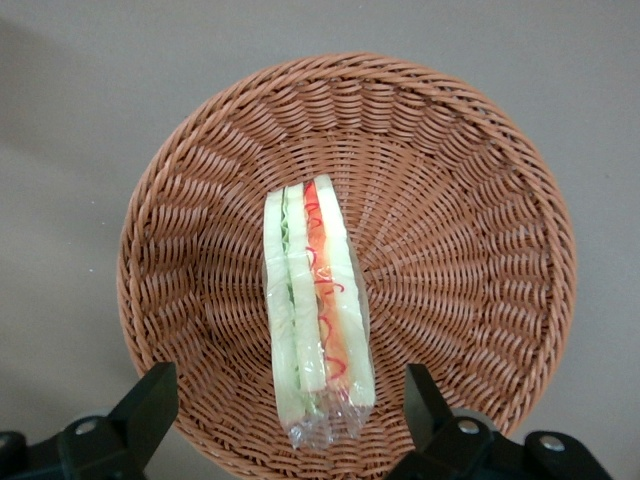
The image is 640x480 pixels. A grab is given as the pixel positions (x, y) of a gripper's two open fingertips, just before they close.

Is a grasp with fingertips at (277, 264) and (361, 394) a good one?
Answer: No

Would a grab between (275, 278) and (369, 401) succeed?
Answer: No

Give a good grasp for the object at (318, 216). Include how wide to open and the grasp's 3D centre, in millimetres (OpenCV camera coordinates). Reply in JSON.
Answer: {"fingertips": [[259, 327], [375, 299]], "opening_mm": 64, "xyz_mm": [-3, 37, 207]}

